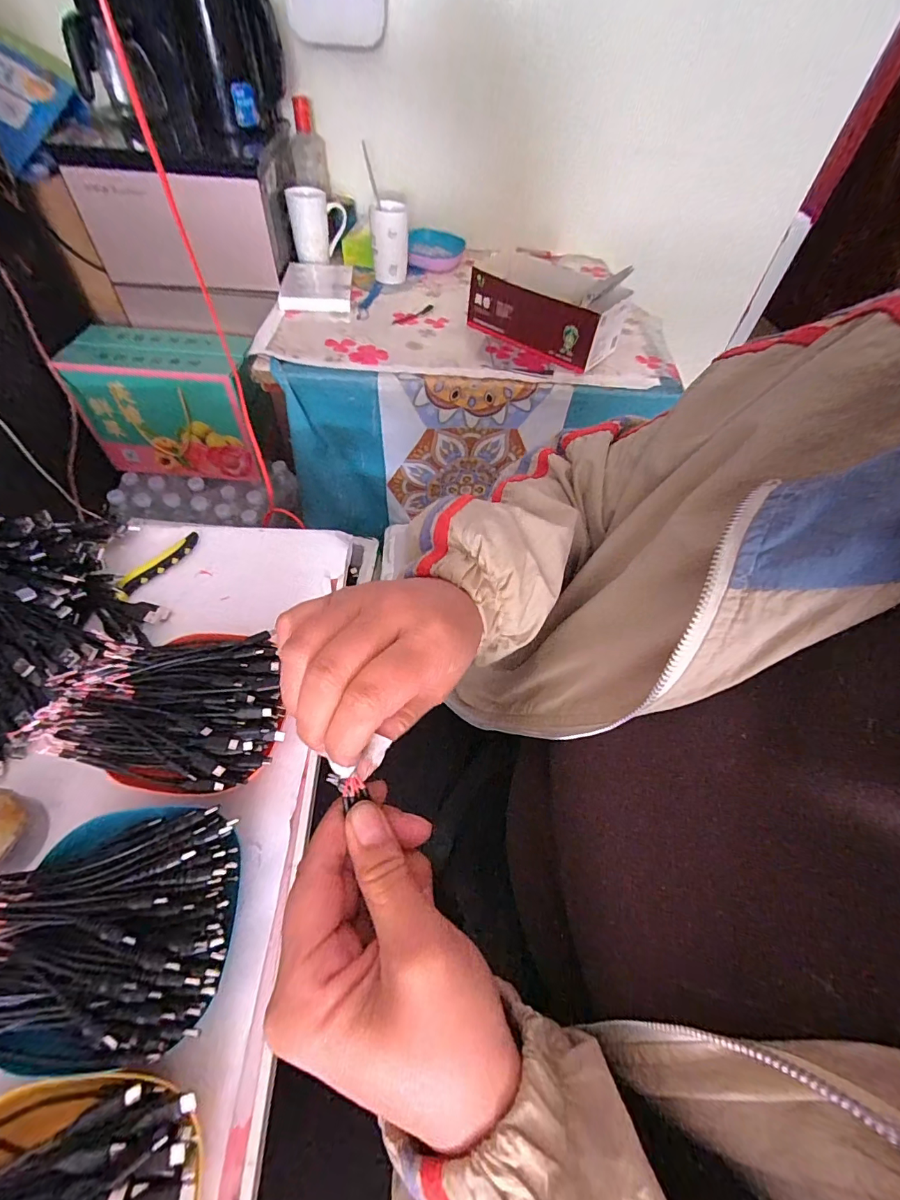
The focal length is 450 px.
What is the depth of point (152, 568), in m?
0.487
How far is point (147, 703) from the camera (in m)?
0.352
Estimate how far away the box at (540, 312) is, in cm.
81.2
